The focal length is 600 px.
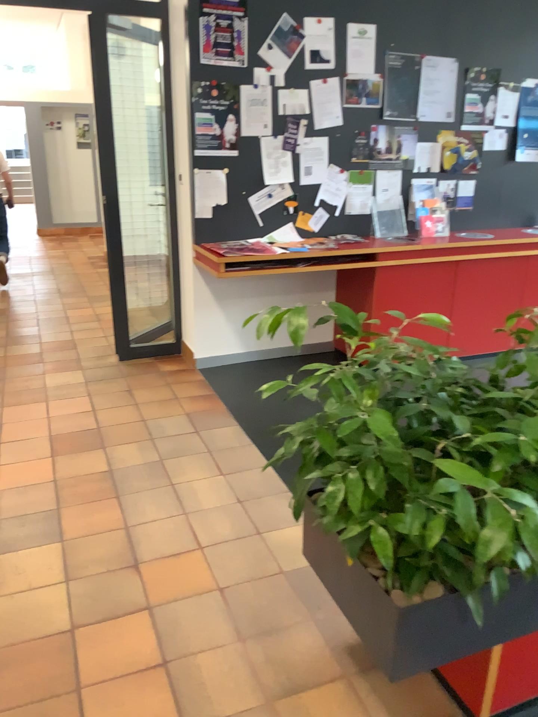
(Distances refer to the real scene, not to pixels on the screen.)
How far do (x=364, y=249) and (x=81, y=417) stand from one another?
82.0 inches

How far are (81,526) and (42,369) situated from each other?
2.01 metres

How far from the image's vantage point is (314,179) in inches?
162

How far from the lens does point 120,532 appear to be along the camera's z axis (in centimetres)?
243

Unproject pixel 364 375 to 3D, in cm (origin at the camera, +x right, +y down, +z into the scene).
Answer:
(26, 7, 164)

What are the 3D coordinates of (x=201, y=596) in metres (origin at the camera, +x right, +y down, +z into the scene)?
(-0.23, 0.86, 2.09)

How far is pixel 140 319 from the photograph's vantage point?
190 inches

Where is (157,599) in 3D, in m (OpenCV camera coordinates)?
(-0.39, 0.87, 2.07)

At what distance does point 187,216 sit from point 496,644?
307 cm

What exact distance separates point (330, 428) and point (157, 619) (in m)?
0.94

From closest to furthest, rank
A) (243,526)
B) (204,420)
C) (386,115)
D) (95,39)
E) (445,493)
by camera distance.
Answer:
(445,493), (243,526), (204,420), (95,39), (386,115)

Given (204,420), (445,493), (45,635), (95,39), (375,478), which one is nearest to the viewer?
(445,493)

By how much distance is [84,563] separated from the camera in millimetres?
2250

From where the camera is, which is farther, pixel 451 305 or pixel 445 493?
pixel 451 305

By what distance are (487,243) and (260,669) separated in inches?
132

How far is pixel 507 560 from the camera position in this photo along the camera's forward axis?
3.70 ft

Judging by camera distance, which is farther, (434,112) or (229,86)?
(434,112)

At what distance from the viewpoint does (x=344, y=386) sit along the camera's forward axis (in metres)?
1.55

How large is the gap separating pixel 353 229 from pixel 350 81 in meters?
0.98

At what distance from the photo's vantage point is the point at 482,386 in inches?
71.5

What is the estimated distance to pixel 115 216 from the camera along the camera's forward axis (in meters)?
4.09

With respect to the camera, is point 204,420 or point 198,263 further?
point 198,263

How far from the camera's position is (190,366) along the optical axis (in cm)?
427
